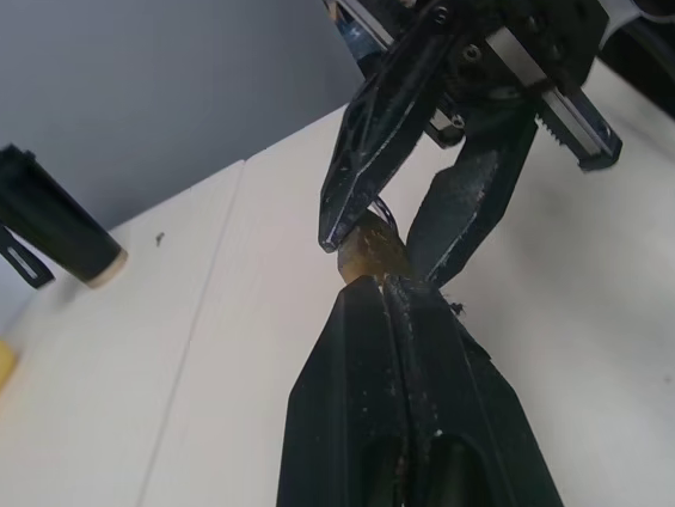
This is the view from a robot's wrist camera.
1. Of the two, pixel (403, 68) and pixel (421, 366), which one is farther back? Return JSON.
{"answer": "pixel (403, 68)"}
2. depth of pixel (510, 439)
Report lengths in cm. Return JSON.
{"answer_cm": 5.9}
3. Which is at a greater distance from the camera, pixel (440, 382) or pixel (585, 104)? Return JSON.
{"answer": "pixel (585, 104)"}
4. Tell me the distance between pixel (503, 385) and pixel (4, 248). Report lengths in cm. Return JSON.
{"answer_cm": 78.3}
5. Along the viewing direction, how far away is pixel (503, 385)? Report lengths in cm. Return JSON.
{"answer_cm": 6.6}
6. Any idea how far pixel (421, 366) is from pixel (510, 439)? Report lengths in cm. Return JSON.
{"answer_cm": 1.4}
